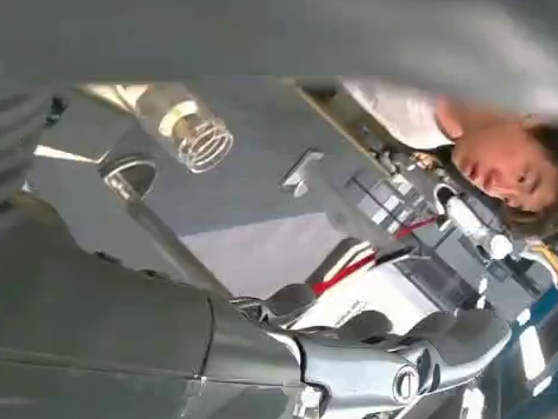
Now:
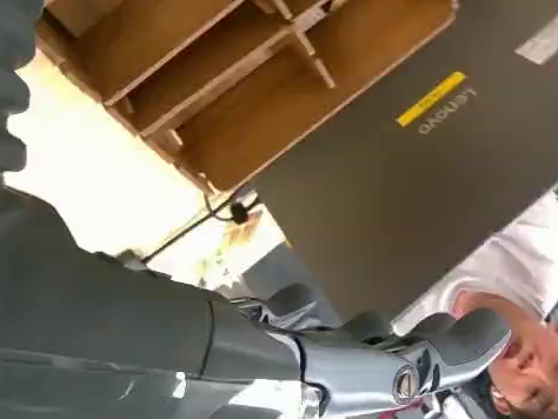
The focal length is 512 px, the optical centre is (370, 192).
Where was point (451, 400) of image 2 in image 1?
[456, 203]
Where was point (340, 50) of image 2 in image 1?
out of view
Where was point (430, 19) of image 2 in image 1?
out of view
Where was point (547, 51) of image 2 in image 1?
out of view
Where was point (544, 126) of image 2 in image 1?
out of view
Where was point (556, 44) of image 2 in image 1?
out of view
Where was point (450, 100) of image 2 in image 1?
out of view
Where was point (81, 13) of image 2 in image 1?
out of view
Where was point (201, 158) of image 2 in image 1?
out of view
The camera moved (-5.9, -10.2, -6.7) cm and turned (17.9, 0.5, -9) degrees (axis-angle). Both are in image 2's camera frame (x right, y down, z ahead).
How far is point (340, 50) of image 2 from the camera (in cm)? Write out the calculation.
In image 1: out of view, so can't triangulate
Estimated depth ≈ 33.8 cm
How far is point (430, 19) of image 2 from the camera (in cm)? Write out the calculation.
In image 1: out of view, so can't triangulate
Estimated depth ≈ 33.3 cm
